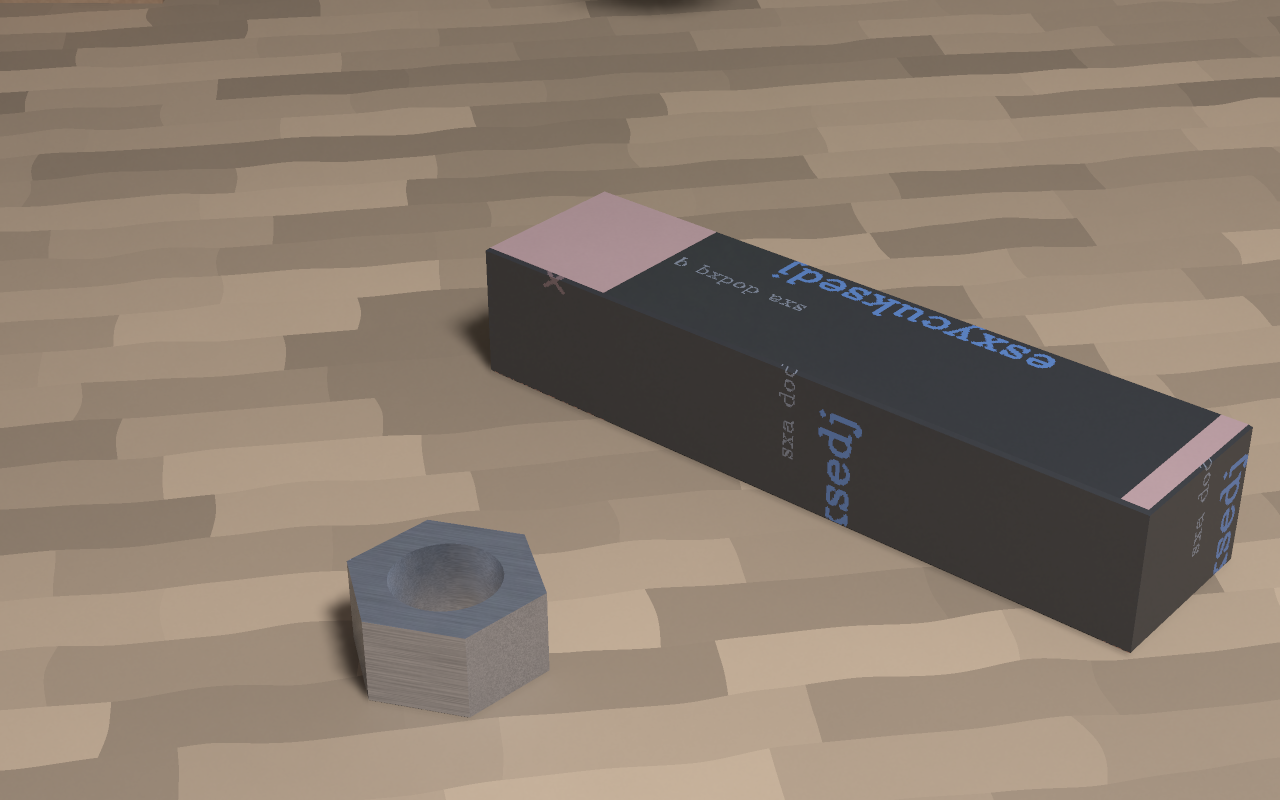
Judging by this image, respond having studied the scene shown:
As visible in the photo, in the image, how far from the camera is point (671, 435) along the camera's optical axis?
518 millimetres

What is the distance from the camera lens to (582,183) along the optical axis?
0.658 metres

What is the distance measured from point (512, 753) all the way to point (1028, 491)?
0.404ft

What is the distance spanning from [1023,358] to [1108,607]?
6.7 cm

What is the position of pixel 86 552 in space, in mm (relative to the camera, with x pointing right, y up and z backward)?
(-127, -35, -484)

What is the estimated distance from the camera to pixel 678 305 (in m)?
0.509

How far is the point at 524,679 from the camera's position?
440mm

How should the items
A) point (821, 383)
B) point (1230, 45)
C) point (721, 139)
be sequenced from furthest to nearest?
point (1230, 45) > point (721, 139) > point (821, 383)

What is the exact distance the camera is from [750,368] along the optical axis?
1.610ft

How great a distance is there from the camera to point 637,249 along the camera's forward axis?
1.757 ft

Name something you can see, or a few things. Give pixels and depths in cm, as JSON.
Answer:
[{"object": "box", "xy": [876, 413], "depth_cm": 47.0}]

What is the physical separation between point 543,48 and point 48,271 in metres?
0.222

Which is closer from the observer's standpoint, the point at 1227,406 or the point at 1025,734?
the point at 1025,734

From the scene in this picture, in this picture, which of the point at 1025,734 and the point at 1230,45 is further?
the point at 1230,45

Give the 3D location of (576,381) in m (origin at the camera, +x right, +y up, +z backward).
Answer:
(-0.016, 0.005, -0.534)

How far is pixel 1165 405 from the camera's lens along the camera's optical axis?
0.467 m

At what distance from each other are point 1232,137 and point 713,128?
0.169 meters

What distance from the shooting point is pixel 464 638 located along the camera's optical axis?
42.2cm
